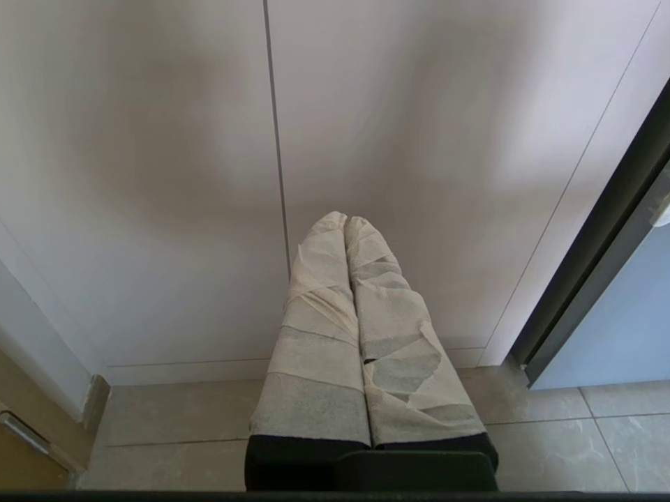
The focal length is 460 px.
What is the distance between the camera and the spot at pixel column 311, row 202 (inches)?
28.4 inches.
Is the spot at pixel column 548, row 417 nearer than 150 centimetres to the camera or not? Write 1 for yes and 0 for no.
1
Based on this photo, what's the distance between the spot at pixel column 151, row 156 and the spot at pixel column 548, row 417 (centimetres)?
105.3 centimetres.
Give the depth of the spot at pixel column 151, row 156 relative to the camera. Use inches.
24.4 inches.
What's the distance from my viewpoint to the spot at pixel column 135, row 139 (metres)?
0.597 metres.
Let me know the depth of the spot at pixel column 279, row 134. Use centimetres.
62.2 centimetres.
